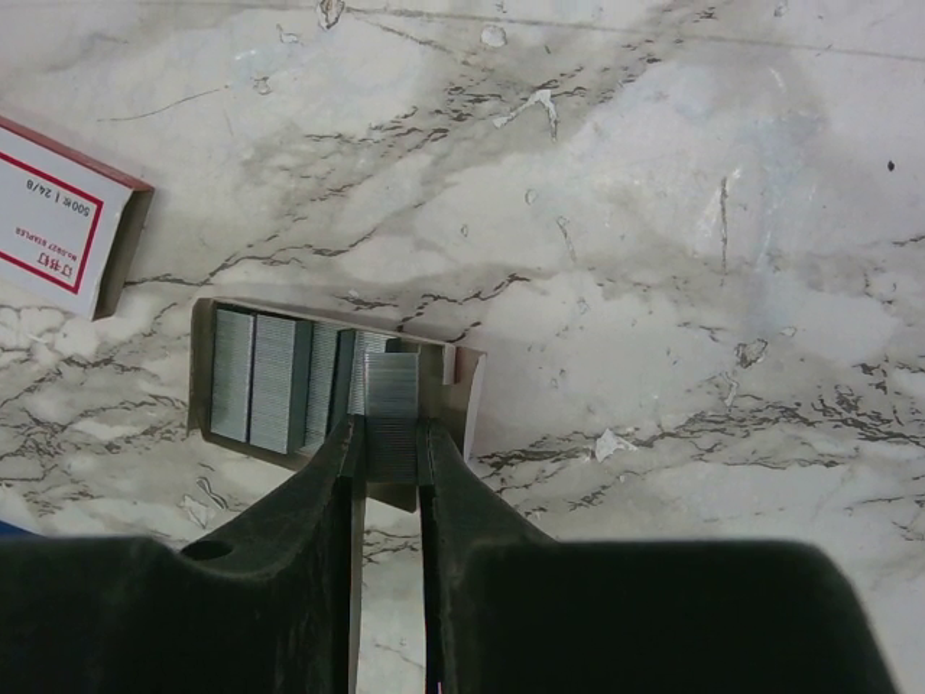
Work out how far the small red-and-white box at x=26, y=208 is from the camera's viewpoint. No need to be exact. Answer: ~7 inches
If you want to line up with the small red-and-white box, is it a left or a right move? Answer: Left
